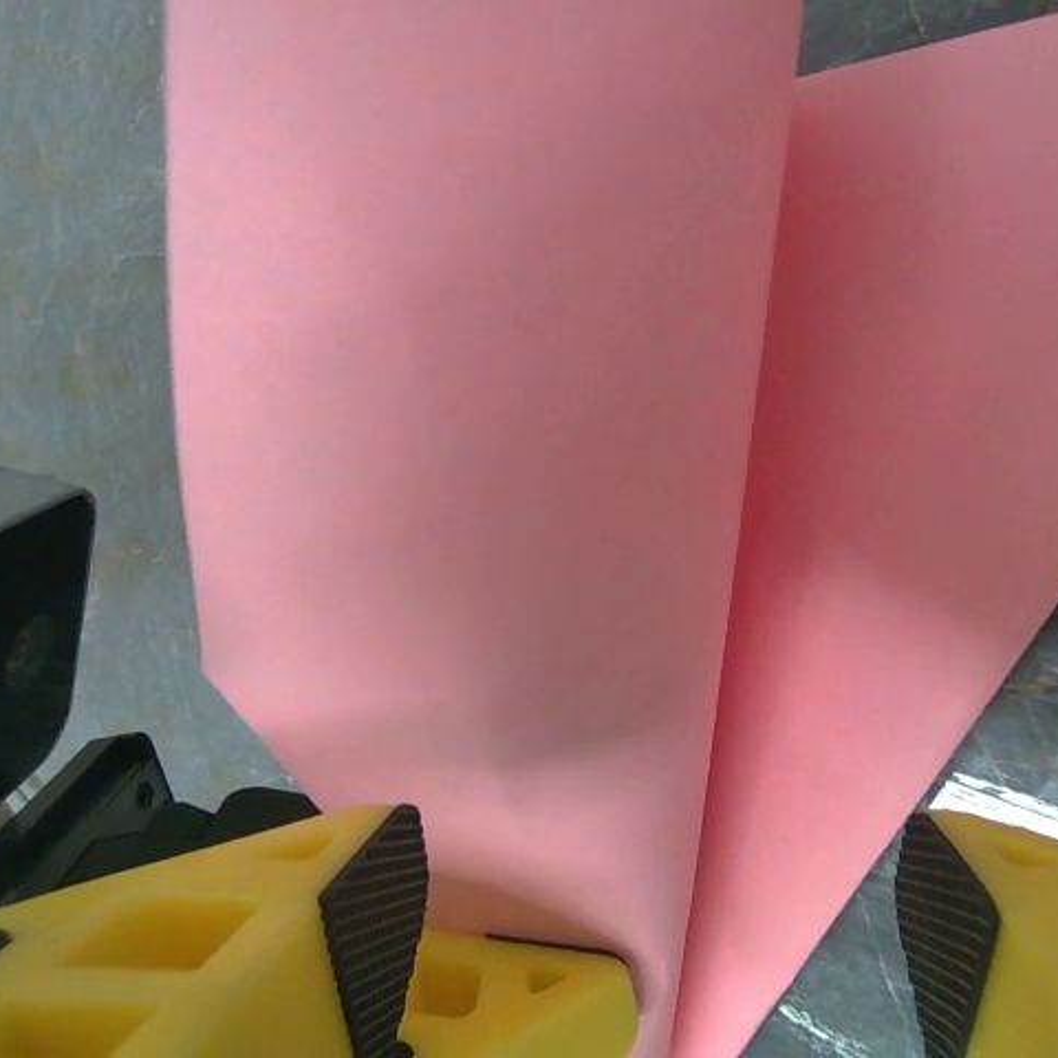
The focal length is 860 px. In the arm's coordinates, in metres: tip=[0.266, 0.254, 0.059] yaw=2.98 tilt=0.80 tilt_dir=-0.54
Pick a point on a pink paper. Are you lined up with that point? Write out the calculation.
Pink paper: at (1043, 219)
Going straight down, the gripper lands at: (868, 725)
Gap right in the picture ≈ 0.019 m
Gap up in the picture ≈ 0.068 m
Picture right, in the arm's axes = (cos(yaw), sin(yaw)) = (cos(2.98), sin(2.98)) = (-0.987, 0.161)
Picture up, in the arm's axes = (-sin(yaw), cos(yaw)) = (-0.161, -0.987)
Move = gap right × picture right + gap up × picture up = 0.019 × (-0.987, 0.161) + 0.068 × (-0.161, -0.987) = (-0.030, -0.064) m
New position = tip + move = (0.266, 0.254) + (-0.030, -0.064) = (0.236, 0.190) m
Distance to move = √((-0.030)² + (-0.064)²) = 0.071 m
Lined up (within 0.02 m)? 0.071 ≥ 0.02, so no
